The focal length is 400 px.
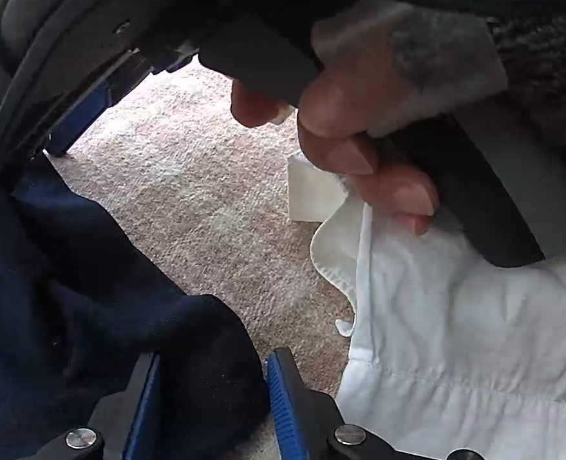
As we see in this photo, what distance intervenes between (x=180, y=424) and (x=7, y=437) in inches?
2.44

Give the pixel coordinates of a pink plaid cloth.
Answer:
(197, 221)

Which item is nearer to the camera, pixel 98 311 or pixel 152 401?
pixel 152 401

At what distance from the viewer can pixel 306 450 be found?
0.072 metres

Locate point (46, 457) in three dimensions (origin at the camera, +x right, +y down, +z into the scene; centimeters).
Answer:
(-4.5, 4.4, 5.7)

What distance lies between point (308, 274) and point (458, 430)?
8.4 cm

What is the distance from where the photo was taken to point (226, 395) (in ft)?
0.399

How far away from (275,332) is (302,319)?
0.038 ft

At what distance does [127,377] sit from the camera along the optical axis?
120 millimetres

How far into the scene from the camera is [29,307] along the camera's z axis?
122 millimetres

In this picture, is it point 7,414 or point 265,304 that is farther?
point 265,304

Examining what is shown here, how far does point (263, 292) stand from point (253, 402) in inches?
1.78

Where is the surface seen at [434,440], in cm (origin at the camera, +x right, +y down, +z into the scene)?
(5.4, 6.9, 11.4)

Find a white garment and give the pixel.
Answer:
(467, 337)

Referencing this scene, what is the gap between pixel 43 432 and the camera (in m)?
0.100

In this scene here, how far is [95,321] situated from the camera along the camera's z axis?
0.125 meters

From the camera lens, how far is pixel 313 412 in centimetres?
8.7

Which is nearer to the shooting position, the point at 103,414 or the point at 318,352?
the point at 103,414

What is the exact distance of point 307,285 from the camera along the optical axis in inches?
6.18
